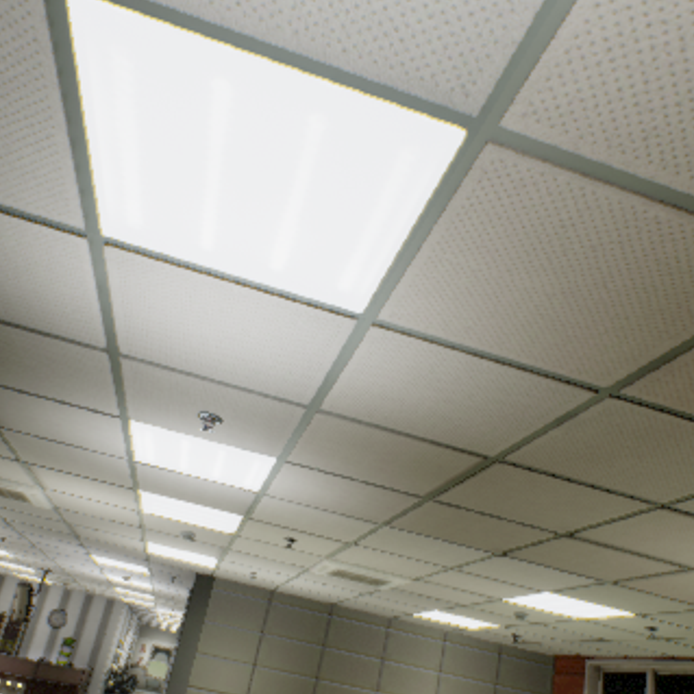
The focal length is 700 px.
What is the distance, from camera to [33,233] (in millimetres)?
2553

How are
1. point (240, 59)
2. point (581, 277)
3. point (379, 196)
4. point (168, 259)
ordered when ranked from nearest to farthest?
point (240, 59) → point (379, 196) → point (581, 277) → point (168, 259)

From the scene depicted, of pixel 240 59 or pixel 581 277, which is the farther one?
pixel 581 277

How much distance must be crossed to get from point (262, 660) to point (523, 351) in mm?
9191

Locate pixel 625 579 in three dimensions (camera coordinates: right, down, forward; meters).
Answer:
(2.27, 1.91, 5.49)

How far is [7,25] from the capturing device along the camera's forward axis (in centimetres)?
176

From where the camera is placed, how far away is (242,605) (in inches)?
411

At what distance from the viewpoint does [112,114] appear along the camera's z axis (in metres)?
1.95

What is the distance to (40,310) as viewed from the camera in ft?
10.2

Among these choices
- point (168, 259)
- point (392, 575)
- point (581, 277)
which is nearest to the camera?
point (581, 277)

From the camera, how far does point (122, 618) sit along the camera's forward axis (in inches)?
864

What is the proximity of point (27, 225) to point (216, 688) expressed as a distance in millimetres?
9258

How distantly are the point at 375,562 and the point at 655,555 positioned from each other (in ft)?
9.73

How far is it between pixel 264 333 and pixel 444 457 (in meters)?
1.40

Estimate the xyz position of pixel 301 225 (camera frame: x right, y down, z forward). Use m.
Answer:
(-0.14, -0.35, 2.21)

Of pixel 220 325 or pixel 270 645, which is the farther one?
pixel 270 645

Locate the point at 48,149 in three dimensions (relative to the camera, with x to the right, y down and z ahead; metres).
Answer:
(-0.87, -0.56, 2.12)

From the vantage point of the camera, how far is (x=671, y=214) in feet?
6.13

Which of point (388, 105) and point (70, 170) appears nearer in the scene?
point (388, 105)

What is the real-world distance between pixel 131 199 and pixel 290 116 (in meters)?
0.69

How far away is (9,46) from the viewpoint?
5.95ft

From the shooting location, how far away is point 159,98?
187 cm

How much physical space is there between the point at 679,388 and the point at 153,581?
1266cm
